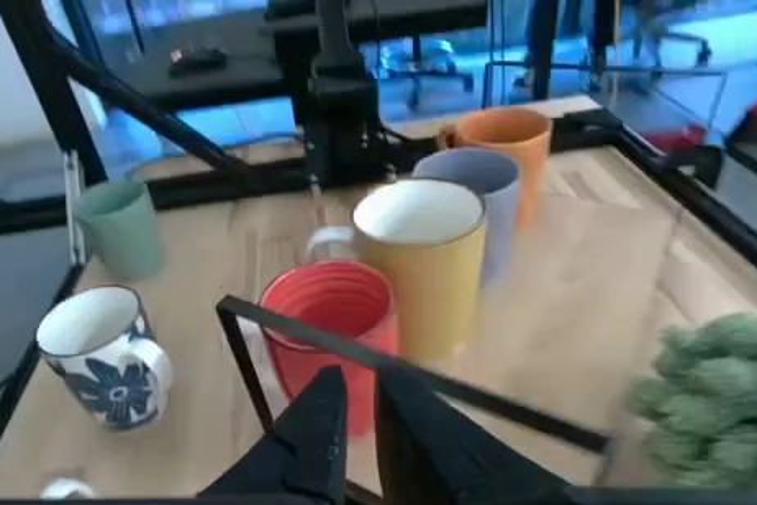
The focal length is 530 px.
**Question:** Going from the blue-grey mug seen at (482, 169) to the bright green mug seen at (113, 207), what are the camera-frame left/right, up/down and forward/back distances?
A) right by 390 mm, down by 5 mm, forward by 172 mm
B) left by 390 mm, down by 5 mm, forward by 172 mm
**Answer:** B

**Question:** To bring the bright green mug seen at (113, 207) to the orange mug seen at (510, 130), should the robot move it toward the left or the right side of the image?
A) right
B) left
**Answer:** A

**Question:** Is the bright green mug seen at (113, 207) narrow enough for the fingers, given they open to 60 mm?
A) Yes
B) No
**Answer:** B

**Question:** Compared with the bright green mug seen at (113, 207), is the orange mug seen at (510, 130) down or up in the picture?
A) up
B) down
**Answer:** A

